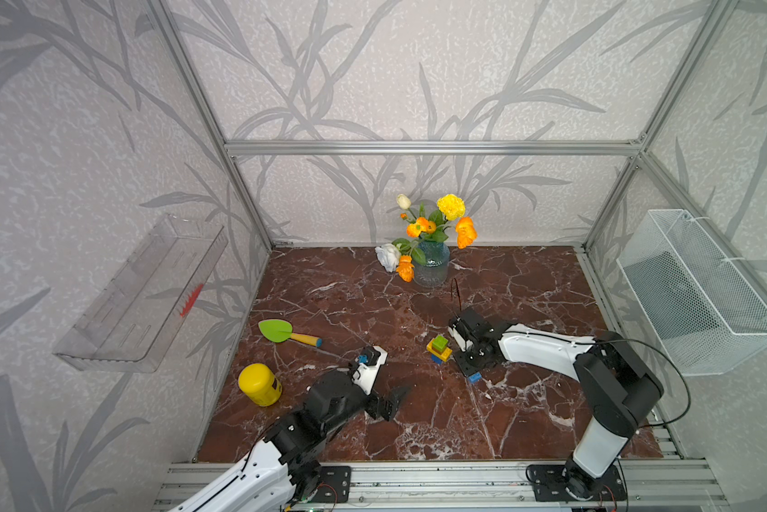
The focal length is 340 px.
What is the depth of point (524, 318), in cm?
104.4
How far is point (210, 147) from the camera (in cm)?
92.9
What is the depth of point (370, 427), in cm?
83.4
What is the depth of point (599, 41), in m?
0.79
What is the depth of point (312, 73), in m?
0.83
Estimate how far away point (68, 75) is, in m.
0.55
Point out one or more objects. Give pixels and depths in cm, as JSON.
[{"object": "green toy shovel", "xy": [275, 330], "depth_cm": 100.4}, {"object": "aluminium front rail", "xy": [666, 484], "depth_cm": 76.7}, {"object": "aluminium frame crossbar", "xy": [229, 149], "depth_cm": 95.0}, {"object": "red pen", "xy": [190, 302], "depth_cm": 68.3}, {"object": "yellow plastic jar", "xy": [257, 381], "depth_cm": 79.9}, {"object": "white wire mesh basket", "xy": [713, 333], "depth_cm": 61.9}]
